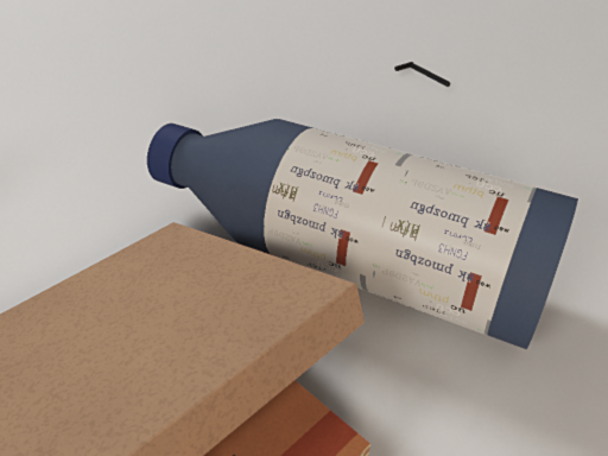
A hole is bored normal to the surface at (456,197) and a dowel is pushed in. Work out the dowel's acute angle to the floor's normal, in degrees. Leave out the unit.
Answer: 18
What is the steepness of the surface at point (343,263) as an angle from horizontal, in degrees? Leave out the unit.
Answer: 86
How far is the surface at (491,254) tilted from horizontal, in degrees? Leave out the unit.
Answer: 51
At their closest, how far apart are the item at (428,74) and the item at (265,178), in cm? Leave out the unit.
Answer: 17.4
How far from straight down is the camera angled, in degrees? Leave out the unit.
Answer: 51
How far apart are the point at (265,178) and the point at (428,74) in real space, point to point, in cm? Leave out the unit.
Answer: 24.0
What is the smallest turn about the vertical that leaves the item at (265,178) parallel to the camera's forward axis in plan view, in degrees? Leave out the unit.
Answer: 62
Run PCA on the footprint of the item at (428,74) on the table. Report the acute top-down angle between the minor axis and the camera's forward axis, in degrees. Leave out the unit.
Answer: 57
